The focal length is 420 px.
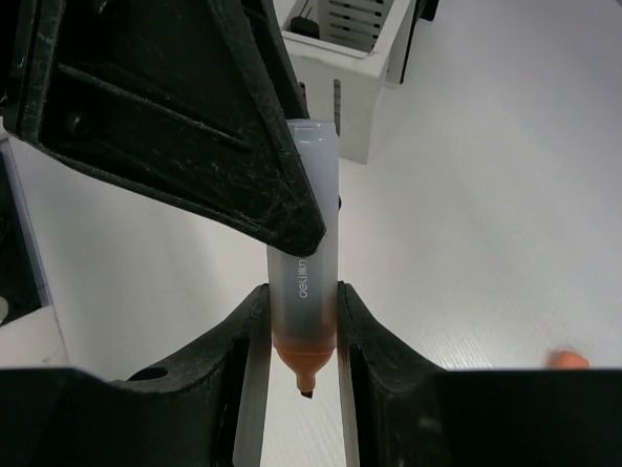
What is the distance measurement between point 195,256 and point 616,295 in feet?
1.252

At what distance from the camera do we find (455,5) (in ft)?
1.605

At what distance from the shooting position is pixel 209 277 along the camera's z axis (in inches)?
15.15

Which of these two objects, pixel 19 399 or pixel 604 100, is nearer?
pixel 19 399

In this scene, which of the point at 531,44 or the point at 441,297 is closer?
the point at 441,297

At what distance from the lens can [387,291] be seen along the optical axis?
1.215 ft

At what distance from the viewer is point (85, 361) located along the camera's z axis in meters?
0.364

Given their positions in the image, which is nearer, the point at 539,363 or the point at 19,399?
the point at 19,399

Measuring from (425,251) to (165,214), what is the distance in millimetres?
253

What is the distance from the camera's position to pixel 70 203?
0.422 meters

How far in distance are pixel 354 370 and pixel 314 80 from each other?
29.4 cm

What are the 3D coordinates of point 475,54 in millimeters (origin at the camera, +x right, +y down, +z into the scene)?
(185, -201, 461)

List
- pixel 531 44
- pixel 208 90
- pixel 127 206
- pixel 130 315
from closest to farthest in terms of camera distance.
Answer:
1. pixel 208 90
2. pixel 130 315
3. pixel 127 206
4. pixel 531 44

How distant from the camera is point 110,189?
42.5 centimetres

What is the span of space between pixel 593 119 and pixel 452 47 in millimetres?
167

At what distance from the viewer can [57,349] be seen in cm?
36.8

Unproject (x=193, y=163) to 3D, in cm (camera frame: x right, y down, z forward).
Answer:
(-3.4, -2.0, 12.0)

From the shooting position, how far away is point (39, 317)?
1.248ft

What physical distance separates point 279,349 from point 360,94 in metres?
0.239

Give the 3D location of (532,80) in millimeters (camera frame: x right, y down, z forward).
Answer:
(240, -166, 444)

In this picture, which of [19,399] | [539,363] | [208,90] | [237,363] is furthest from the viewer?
[539,363]

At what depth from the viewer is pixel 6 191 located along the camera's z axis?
42.6 cm

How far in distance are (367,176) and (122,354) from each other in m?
0.279
